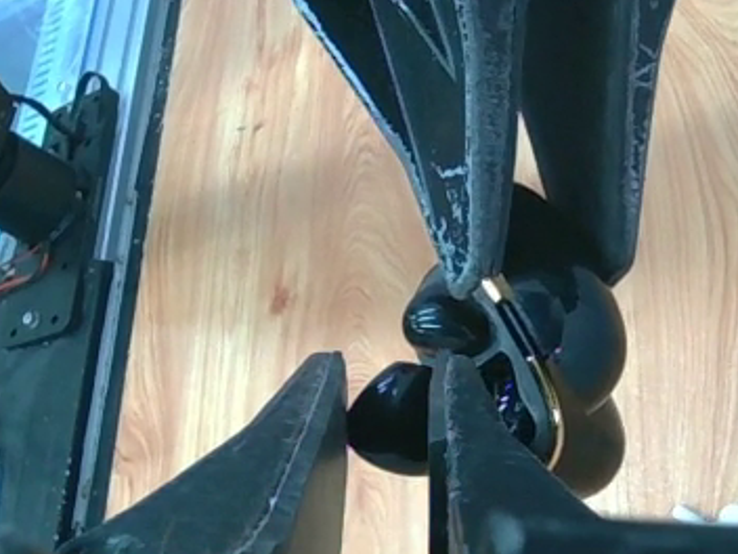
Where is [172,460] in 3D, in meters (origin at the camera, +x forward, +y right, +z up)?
(0.502, -0.107, -0.101)

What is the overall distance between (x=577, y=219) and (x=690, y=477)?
22.3 cm

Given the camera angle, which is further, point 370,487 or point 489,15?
point 489,15

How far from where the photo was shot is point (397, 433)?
0.105 metres

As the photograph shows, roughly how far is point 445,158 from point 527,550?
0.411 ft

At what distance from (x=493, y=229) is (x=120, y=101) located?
0.579m

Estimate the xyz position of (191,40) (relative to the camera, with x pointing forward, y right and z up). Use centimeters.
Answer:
(66.1, -12.8, 17.2)

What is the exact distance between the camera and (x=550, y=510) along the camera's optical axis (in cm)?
8.1

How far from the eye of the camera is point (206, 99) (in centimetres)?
62.1

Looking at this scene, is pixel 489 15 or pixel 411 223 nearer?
pixel 489 15

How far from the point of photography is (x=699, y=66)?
416 millimetres

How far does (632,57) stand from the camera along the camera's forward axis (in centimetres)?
14.6

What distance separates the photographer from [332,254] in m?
0.497

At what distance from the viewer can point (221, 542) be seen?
0.075 m

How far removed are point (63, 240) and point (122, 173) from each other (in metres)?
0.061

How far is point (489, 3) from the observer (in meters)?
0.135

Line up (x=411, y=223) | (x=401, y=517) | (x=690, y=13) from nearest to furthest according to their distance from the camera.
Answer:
1. (x=401, y=517)
2. (x=690, y=13)
3. (x=411, y=223)

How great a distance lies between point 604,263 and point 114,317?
18.69 inches

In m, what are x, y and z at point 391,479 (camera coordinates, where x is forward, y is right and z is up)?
(0.092, 0.002, -0.021)

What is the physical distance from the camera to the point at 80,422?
555 mm

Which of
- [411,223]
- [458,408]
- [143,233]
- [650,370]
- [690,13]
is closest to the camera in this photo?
[458,408]

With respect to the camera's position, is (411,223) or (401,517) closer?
(401,517)

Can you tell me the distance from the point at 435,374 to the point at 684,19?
0.356 meters
